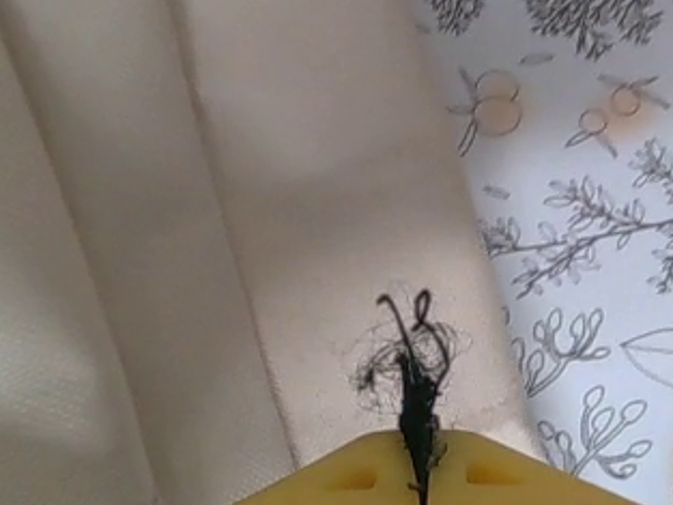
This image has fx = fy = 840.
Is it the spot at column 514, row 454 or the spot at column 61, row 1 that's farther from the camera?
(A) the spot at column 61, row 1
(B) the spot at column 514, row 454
(A)
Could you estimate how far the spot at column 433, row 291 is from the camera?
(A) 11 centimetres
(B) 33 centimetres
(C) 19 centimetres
(C)
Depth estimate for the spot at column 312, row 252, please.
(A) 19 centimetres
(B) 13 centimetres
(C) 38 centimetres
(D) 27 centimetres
(A)
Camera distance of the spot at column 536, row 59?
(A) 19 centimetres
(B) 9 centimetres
(A)
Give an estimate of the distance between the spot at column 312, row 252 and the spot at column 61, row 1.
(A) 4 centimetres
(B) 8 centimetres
(B)
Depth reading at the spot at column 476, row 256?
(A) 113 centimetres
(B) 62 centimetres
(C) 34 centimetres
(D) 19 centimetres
(D)
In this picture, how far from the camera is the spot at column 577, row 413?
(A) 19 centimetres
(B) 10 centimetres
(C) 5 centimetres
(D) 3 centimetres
(A)
